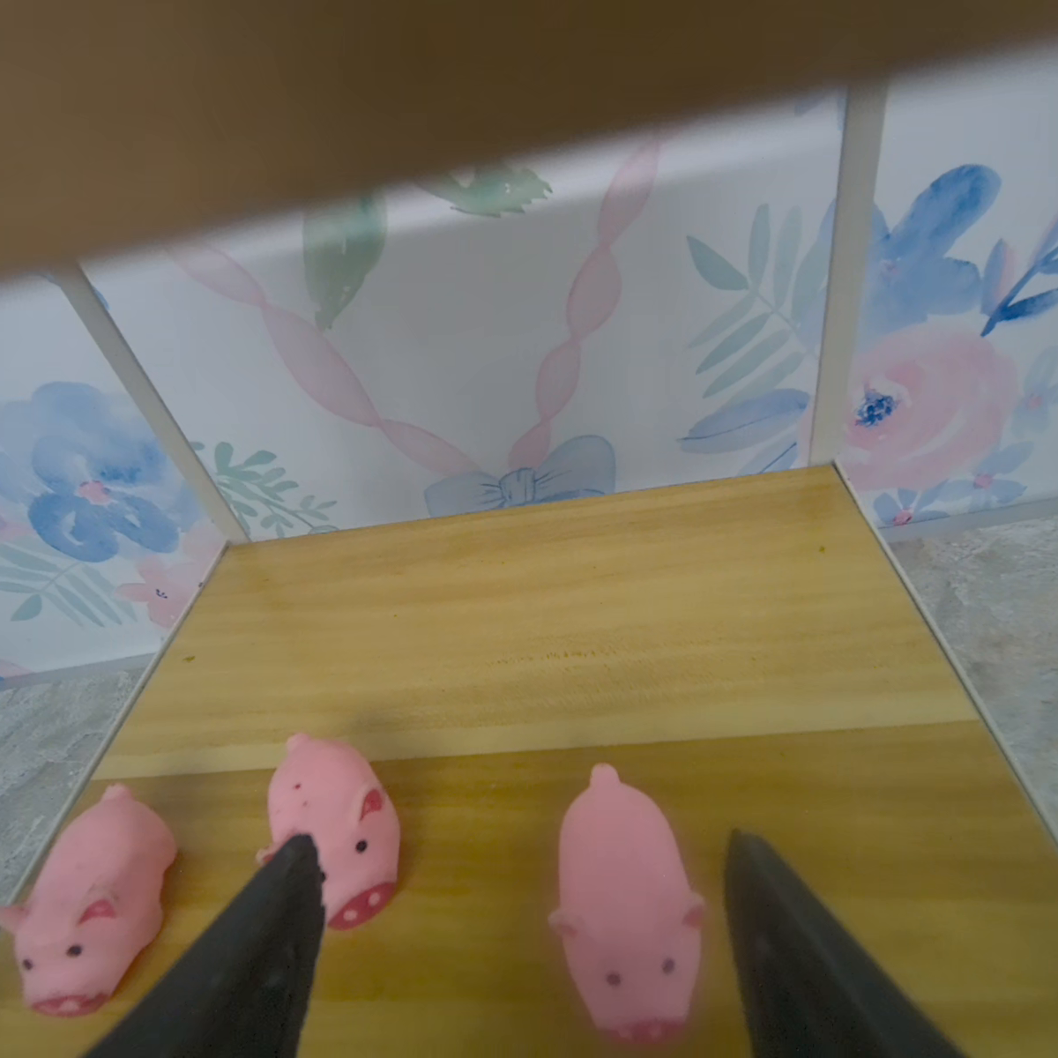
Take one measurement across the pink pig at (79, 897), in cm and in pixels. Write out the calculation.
Real size ≈ 3.3 cm
Opposite edges: (44, 864), (138, 952)
Apparent size = √((138 − 44)² + (952 − 864)²) = 129 px
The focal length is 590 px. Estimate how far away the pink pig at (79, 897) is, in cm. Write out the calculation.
Distance from the camera = focal length × real size ÷ apparent size = 590 × 3.3 ÷ 129 = 15.1 cm
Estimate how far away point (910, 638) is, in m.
0.19
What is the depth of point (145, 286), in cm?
35.0
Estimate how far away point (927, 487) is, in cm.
44.9
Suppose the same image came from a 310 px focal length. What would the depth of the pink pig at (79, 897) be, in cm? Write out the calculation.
Distance from the camera = focal length × real size ÷ apparent size = 310 × 3.3 ÷ 129 = 7.9 cm
